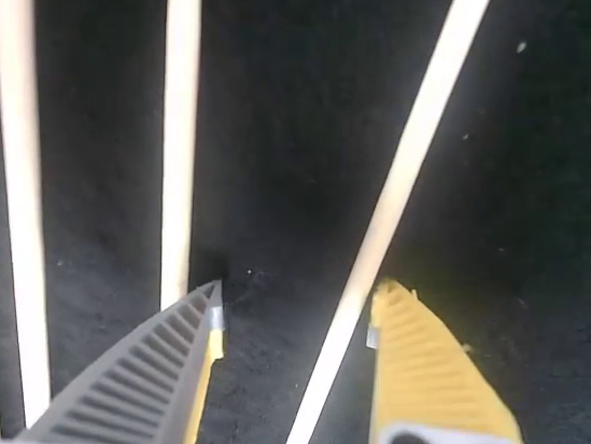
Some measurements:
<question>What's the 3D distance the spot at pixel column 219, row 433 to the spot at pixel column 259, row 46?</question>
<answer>5.2 in.</answer>
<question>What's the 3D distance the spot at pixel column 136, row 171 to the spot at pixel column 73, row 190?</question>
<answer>0.8 in.</answer>
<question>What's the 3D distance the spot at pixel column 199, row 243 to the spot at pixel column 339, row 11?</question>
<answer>2.7 in.</answer>
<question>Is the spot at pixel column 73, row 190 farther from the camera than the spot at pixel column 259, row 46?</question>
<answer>Yes.</answer>
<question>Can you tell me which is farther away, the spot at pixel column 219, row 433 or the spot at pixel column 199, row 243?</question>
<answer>The spot at pixel column 219, row 433.</answer>
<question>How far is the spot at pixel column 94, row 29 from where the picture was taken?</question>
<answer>4.3 in.</answer>
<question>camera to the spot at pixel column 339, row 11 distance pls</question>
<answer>4.1 in.</answer>
